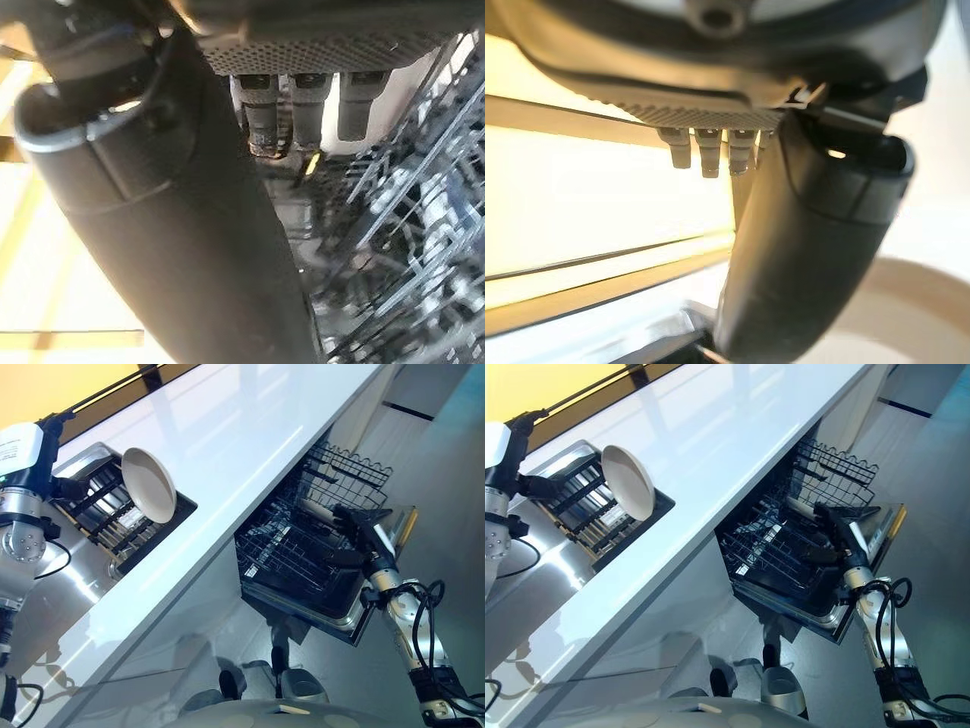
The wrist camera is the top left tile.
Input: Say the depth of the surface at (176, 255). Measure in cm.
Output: 6.3 cm
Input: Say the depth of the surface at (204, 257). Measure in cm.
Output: 6.4 cm
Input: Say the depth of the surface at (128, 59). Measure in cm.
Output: 4.9 cm
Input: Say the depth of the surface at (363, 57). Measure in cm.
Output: 8.1 cm
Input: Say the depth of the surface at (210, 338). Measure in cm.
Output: 7.8 cm
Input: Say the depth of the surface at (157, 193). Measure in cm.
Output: 5.5 cm
